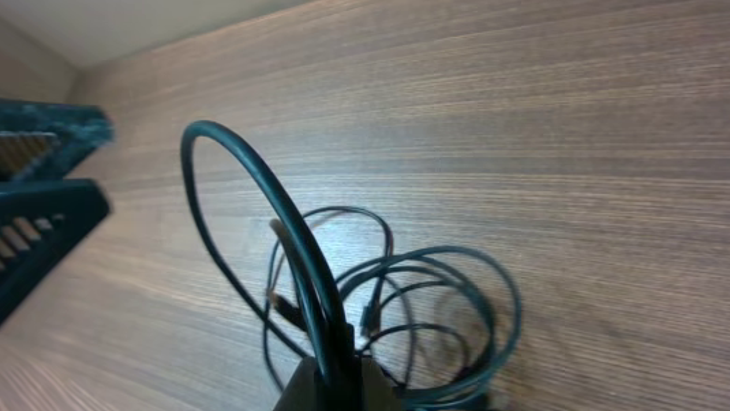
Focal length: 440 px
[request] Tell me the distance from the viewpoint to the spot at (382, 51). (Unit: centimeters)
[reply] 44.3 cm.
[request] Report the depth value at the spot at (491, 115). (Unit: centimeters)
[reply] 35.3 cm.
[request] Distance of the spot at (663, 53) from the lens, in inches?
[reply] 12.1 in.
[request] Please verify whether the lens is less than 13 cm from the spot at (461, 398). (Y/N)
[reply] N.
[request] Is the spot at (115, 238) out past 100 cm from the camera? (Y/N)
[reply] N.
